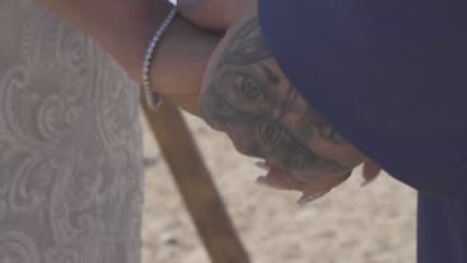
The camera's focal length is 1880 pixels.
Input: How far does the pearl bracelet @ [148, 62] lie from the point of view of this shot? Answer in centimetres. Leave out the unit.
Output: 117.8
Input: Tell me the distance from the viewpoint to the surface at [351, 19]. Answer in centimetres. Leave out the unit.
Output: 107.6
Input: How far is the pearl bracelet @ [148, 62] to the surface at [229, 89]? Answer in centimetres. Leave out the unit.
Output: 6.6
Input: Using depth, how far is the surface at [464, 55] from the surface at [453, 144]? Answer in centimetres. Leave out the unit.
Output: 5.1
Input: What depth does the camera see the surface at [229, 89] at? Answer in centimetres. Leave out the unit.
Output: 113.9
Input: Tell me the distance from the viewpoint to the surface at [464, 55]. Answer in centimetres. Leave out the unit.
Output: 105.5
